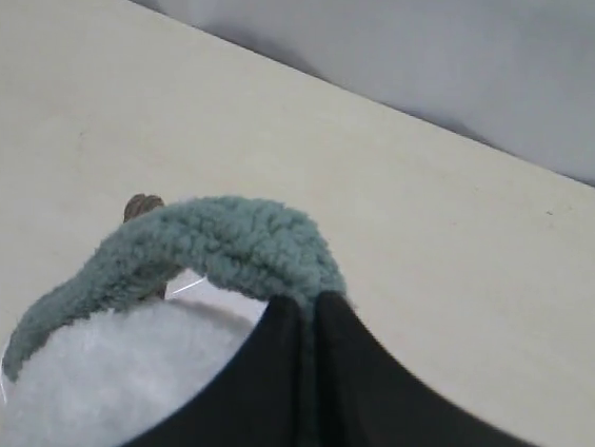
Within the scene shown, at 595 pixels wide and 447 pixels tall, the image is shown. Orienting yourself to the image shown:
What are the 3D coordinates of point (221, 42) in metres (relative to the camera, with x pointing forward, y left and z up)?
(0.464, 0.068, 0.163)

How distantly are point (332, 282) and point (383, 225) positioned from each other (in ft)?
0.882

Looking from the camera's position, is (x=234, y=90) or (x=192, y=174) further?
(x=234, y=90)

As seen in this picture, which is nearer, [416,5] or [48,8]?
[416,5]

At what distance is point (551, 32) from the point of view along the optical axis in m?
0.330

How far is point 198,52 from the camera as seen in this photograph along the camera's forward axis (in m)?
0.458

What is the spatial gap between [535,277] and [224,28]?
1.084 feet

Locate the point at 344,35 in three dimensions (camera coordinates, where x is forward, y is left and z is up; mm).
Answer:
(410, -37, 149)

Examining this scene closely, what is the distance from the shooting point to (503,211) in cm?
40.4

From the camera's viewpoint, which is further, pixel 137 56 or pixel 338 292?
pixel 137 56

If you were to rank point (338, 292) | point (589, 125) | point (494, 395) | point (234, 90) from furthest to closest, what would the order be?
point (234, 90) > point (589, 125) > point (494, 395) > point (338, 292)

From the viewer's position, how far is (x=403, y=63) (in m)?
0.405

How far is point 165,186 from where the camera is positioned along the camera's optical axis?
0.387m

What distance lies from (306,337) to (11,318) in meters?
0.286

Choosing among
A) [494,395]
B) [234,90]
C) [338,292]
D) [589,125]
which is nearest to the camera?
[338,292]

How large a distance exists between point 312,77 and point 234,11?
3.42 inches

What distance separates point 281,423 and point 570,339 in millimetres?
347

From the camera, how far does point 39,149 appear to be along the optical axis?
39.4 centimetres

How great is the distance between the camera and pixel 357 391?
0.247ft

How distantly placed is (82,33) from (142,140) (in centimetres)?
13.7

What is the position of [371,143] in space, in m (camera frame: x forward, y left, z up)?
(0.423, -0.060, 0.065)

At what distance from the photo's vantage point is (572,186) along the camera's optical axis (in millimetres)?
421

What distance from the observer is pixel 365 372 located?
0.081 meters
